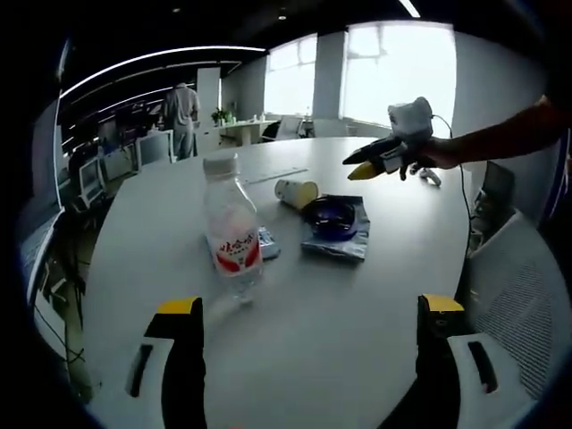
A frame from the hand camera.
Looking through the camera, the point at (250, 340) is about 0.175 metres away.
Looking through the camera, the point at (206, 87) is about 3.956 metres away.
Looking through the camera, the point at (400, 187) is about 0.600 metres away.
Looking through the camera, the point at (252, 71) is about 3.839 metres away.
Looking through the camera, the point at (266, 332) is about 0.185 metres away.
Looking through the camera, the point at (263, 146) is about 1.041 metres away.
